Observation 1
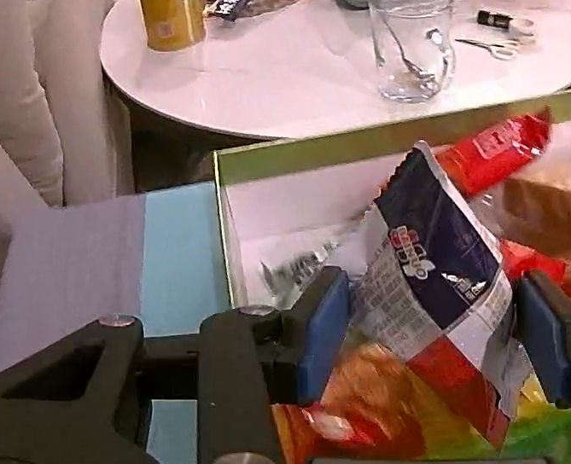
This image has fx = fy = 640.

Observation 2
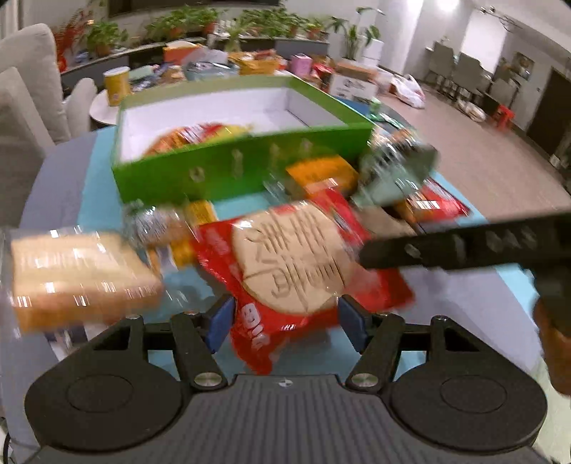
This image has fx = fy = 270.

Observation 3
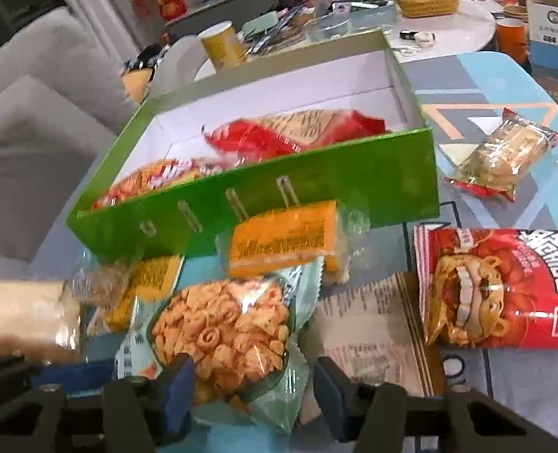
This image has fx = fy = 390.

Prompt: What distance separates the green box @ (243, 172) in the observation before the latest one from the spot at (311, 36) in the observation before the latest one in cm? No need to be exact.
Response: 280 centimeters

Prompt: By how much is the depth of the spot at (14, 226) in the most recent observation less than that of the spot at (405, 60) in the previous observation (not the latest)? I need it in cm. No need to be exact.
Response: 248 centimeters

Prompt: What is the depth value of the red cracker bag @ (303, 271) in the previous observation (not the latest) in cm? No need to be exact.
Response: 16 centimeters

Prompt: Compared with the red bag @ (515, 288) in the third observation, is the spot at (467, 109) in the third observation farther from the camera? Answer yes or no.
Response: Yes

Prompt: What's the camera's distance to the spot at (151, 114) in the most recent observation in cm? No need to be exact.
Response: 43 centimeters

